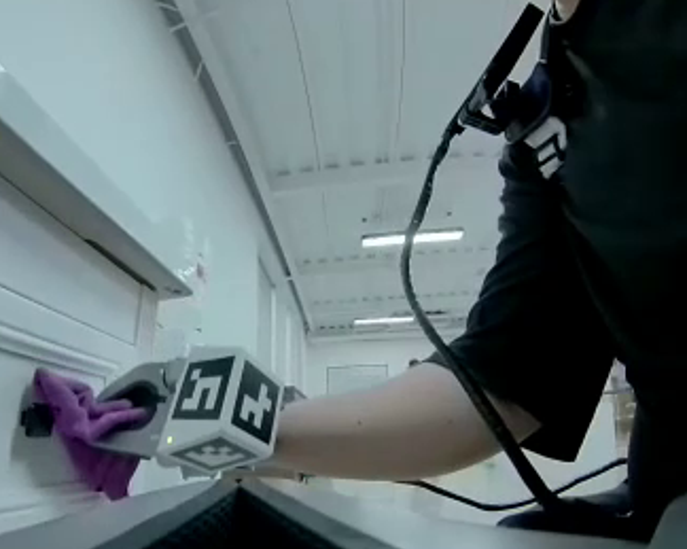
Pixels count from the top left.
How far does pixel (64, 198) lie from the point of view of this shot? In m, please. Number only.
0.22
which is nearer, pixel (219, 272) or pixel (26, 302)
pixel (26, 302)
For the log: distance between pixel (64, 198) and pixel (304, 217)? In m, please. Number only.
3.83
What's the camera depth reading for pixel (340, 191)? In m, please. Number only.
3.67
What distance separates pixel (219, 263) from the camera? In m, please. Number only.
2.18
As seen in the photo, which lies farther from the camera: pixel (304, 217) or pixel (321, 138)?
pixel (304, 217)
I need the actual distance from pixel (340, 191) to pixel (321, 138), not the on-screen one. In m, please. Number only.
0.69
